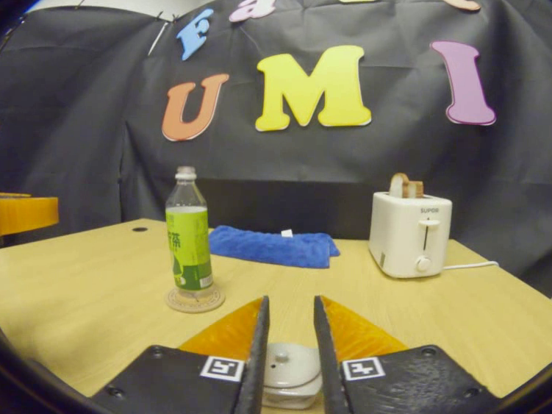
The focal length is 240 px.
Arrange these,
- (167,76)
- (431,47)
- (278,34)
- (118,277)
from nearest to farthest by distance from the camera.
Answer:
(118,277) < (431,47) < (278,34) < (167,76)

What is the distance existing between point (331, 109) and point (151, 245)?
65.5cm

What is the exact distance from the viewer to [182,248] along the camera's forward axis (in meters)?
0.299

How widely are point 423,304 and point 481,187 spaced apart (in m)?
0.432

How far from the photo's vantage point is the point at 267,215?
71.2 cm

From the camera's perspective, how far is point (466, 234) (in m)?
0.493

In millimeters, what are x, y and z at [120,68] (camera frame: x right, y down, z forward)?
(-861, -818, 814)

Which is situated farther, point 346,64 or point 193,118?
point 193,118

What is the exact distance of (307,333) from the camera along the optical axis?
0.244m

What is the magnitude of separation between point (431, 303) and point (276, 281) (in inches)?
10.52

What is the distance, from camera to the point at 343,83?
565mm

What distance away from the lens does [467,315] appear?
0.204 m

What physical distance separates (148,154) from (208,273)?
0.812 meters

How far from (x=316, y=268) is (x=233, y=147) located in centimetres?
50.2

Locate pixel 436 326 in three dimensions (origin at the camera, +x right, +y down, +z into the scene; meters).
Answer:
(0.201, 0.179, 0.208)

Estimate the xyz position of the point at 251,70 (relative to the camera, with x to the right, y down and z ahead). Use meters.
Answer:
(-0.096, -0.539, 0.690)

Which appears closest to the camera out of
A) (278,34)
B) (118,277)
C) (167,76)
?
(118,277)

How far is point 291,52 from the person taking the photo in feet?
2.033

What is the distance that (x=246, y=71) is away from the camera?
699mm

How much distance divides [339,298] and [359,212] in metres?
0.340

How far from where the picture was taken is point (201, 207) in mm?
313

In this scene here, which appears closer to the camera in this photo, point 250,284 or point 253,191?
point 250,284

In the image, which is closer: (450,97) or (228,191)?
(450,97)
